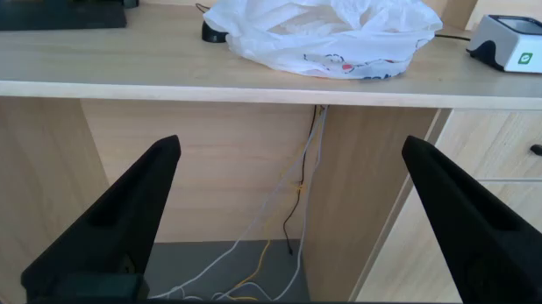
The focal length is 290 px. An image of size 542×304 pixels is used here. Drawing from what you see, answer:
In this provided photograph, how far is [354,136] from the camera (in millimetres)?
686

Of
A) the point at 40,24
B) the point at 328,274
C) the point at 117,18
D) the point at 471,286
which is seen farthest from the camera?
the point at 328,274

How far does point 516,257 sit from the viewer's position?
0.072 m

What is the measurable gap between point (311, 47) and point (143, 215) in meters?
0.330

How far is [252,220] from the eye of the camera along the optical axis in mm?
1189

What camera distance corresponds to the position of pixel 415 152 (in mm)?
124

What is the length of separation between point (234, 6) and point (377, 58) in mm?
204

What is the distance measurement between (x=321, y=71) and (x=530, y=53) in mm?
344

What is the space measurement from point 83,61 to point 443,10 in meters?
0.859

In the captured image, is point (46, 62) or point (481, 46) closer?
point (46, 62)

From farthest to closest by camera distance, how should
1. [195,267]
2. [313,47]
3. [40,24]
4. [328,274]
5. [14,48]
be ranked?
[195,267] → [328,274] → [40,24] → [14,48] → [313,47]

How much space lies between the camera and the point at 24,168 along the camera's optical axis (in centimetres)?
64.0

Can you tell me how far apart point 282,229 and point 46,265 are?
1.195 m

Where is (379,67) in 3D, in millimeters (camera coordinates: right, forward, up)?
(150, 398, 117)

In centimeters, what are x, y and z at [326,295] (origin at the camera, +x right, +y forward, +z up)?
(17.6, 89.9, -45.7)

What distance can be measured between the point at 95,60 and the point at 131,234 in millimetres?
414

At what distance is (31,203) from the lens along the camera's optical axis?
66.6cm

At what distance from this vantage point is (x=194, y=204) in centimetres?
112.3

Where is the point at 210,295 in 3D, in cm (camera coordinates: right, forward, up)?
(-23.2, 109.0, -55.4)

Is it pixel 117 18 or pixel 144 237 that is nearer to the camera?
pixel 144 237

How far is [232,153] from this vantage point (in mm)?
980

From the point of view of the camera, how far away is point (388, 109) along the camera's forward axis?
53.9cm
